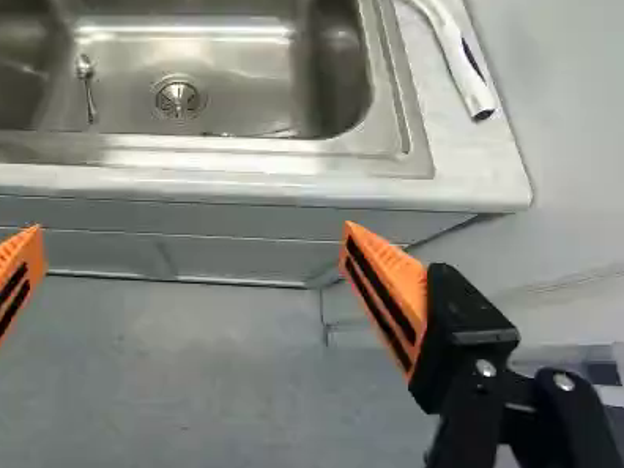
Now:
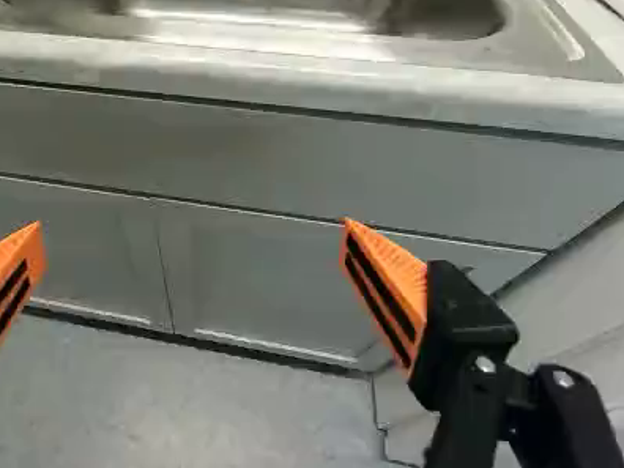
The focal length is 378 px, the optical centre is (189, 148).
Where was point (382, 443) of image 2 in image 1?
[326, 335]
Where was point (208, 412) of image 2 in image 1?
[194, 330]
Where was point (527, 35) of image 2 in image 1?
[377, 126]
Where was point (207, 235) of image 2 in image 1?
[166, 243]
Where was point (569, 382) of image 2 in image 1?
on the gripper
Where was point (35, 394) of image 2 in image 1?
[58, 336]
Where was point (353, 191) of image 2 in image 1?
[262, 227]
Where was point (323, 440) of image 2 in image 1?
[281, 338]
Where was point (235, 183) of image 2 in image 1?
[177, 227]
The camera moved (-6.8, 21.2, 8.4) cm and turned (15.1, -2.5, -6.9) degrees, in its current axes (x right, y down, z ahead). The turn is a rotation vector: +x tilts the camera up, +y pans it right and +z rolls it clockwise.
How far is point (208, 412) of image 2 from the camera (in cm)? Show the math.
In image 1: (194, 330)
Lens distortion: small
With the camera's turn undone = (194, 330) rotated by (-15.1, 2.5, 6.9) degrees = (180, 474)
Parallax in y = 474 − 412 = 62 px
Pixels from centre = 474 − 148 = 326 px
Depth = (focal length × move down − pixels from centre × move ahead) / parallax = (378 × 21.2 − 326 × 8.4) / 62 = (8013.6 − 2738.4) / 62 = 5275.2 / 62 = 85.1 cm
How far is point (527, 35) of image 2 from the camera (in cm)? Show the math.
In image 1: (377, 126)
Lens distortion: small
With the camera's turn undone = (377, 126) rotated by (-15.1, 2.5, 6.9) degrees = (399, 253)
Parallax in y = 253 − 35 = 218 px
Pixels from centre = 253 − 148 = 105 px
Depth = (focal length × move down − pixels from centre × move ahead) / parallax = (378 × 21.2 − 105 × 8.4) / 218 = (8013.6 − 882) / 218 = 7131.6 / 218 = 32.7 cm
